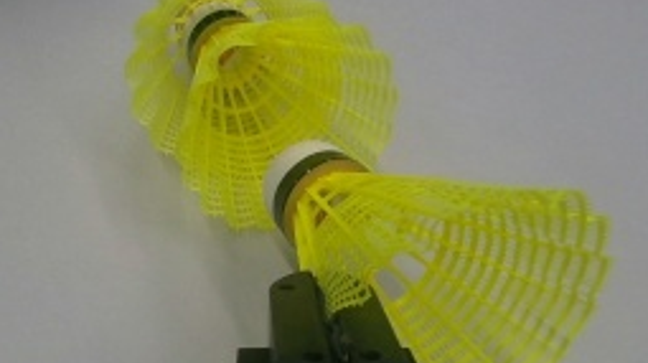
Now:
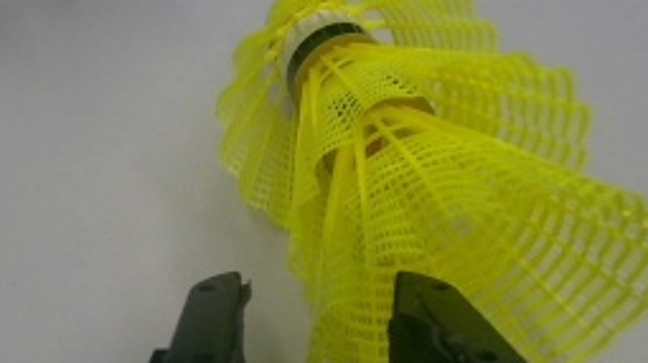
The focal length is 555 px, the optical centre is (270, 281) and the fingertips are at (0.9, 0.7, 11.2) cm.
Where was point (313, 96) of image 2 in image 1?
[205, 65]
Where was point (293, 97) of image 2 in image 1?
[192, 69]
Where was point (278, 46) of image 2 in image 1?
[181, 31]
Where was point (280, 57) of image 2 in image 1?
[182, 38]
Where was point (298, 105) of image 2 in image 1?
[194, 73]
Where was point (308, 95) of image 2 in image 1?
[201, 65]
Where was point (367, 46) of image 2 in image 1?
[245, 24]
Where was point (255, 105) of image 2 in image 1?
[162, 75]
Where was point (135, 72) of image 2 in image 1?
[67, 50]
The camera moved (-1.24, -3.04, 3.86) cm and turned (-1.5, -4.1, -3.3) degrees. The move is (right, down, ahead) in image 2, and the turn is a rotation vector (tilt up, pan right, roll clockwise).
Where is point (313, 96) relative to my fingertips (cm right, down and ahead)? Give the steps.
Same point in image 1: (205, 65)
Lens distortion: small
With the camera's turn undone = (205, 65) rotated by (1.5, 4.1, 3.3) degrees = (257, 47)
Disparity in x = 257 - 313 = -56 px
Pixels from centre = 257 - 270 = -13 px
Depth = (focal length * move right - pixels from centre * move ahead) / disparity = (555 * (-1.24) - (-13) * 3.86) / (-56) = (-688.2 - (-50.18)) / (-56) = -638.02 / (-56) = 11.4 cm
Right of the camera = (x - centre x) * depth / focal length = (313 - 270) * 11.4 / 555 = 0.9 cm
Down from the camera = (y - centre y) * depth / focal length = (96 - 281) * 11.4 / 555 = -3.8 cm
Offset = (right, down, depth) - fingertips = (0.9, -3.8, 11.4) - (0.9, 0.7, 11.2) = (0.0, -4.5, 0.2) cm
Between the fingers? no
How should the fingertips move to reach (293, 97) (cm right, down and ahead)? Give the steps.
Same point in image 1: (192, 69)
Lens distortion: small
With the camera's turn undone = (192, 69) rotated by (1.5, 4.1, 3.3) degrees = (244, 51)
Disparity in x = 244 - 293 = -49 px
Pixels from centre = 244 - 270 = -26 px
Depth = (focal length * move right - pixels from centre * move ahead) / disparity = (555 * (-1.24) - (-26) * 3.86) / (-49) = (-688.2 - (-100.36)) / (-49) = -587.84 / (-49) = 12.0 cm
Right of the camera = (x - centre x) * depth / focal length = (293 - 270) * 12.0 / 555 = 0.5 cm
Down from the camera = (y - centre y) * depth / focal length = (97 - 281) * 12.0 / 555 = -4.0 cm
Offset = (right, down, depth) - fingertips = (0.5, -4.0, 12.0) - (0.9, 0.7, 11.2) = (-0.4, -4.7, 0.8) cm
Between the fingers? no
